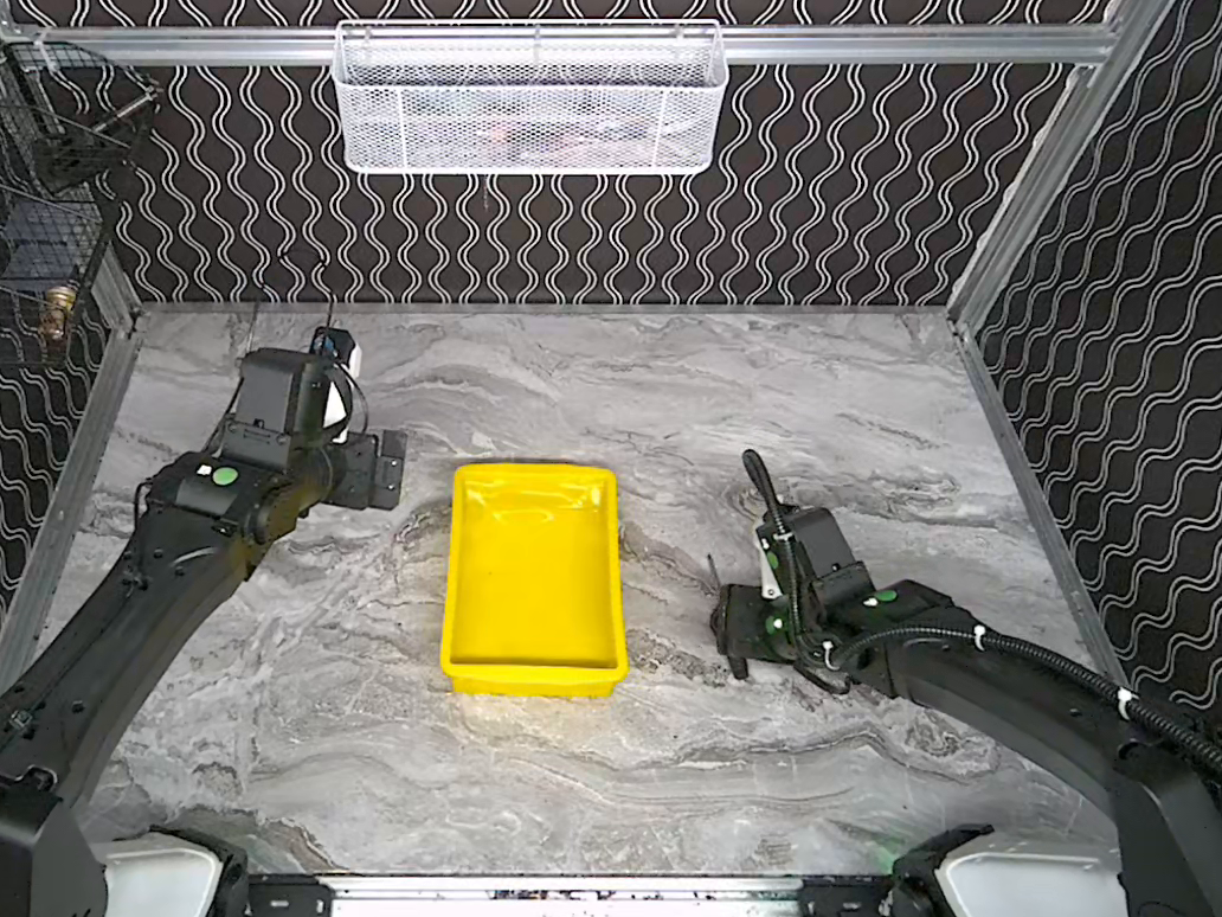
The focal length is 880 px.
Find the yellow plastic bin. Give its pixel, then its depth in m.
(534, 603), 0.957 m
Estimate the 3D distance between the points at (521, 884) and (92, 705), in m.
0.493
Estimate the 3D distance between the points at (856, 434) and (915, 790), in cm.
42.4
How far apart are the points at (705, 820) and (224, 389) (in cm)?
75.6
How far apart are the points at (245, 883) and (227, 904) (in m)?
0.023
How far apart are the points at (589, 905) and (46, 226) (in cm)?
84.5
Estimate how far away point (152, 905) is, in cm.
57.6
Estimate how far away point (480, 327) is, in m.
1.214
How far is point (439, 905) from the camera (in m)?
0.782
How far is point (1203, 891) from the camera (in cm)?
42.3
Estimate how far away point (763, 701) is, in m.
0.892
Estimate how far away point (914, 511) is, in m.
1.035
